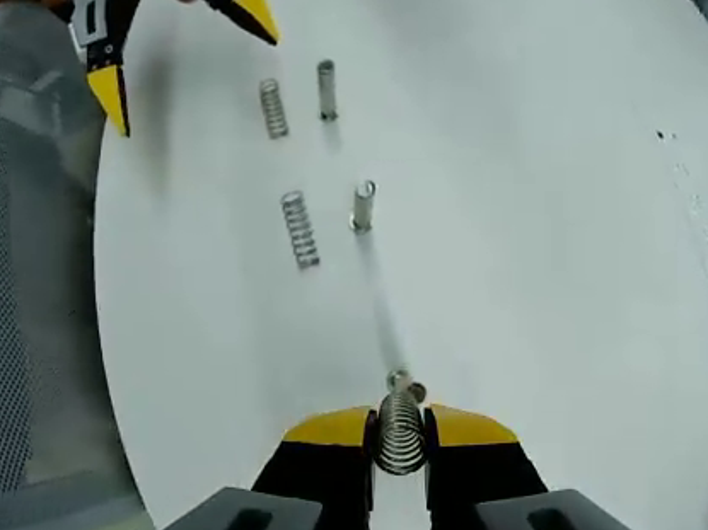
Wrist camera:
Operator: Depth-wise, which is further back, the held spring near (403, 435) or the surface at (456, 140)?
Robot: Looking at the held spring near (403, 435) and the surface at (456, 140), the one further back is the surface at (456, 140).
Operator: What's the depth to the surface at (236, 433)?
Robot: The z-distance from the camera to the surface at (236, 433) is 0.211 meters.
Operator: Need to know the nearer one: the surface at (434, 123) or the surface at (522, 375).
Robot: Looking at the surface at (434, 123) and the surface at (522, 375), the camera sits closer to the surface at (522, 375).
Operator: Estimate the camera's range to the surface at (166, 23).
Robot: In this image, the depth of the surface at (166, 23) is roughly 0.302 meters.
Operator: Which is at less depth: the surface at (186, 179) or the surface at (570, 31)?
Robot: Between the surface at (186, 179) and the surface at (570, 31), the lens is nearest to the surface at (186, 179).
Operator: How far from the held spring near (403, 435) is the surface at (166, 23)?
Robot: The straight-line distance between the surface at (166, 23) and the held spring near (403, 435) is 0.446 meters.
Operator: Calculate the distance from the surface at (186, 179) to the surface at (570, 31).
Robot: The surface at (186, 179) and the surface at (570, 31) are 0.455 meters apart.
